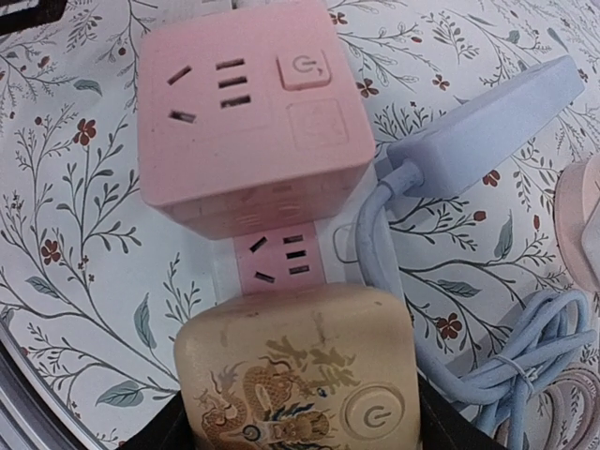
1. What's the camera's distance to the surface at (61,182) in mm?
About 158mm
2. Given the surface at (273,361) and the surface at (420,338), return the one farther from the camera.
The surface at (420,338)
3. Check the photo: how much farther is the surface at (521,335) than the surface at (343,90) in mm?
About 49mm
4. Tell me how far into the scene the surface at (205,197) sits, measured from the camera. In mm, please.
About 73mm
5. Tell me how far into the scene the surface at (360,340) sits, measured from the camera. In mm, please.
About 65mm
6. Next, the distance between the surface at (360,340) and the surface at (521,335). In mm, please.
About 116mm
